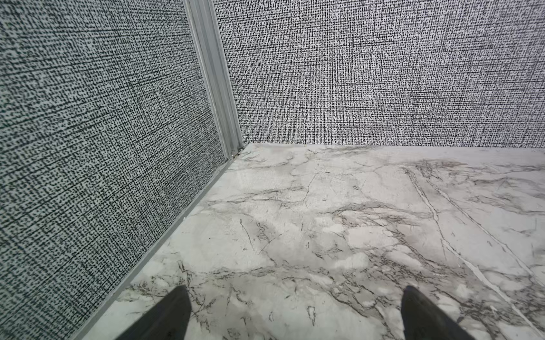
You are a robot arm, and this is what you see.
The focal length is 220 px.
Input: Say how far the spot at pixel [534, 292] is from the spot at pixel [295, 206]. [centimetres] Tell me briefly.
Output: About 26.0 cm, straight-line.
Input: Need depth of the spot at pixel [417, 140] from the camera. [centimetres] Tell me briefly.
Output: Roughly 44.4 cm.
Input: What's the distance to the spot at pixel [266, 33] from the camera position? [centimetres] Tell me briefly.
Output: Looks like 44.3 cm.
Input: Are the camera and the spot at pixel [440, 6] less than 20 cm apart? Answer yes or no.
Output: No
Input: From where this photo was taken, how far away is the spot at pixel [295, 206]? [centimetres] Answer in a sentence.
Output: The depth is 32.2 cm.
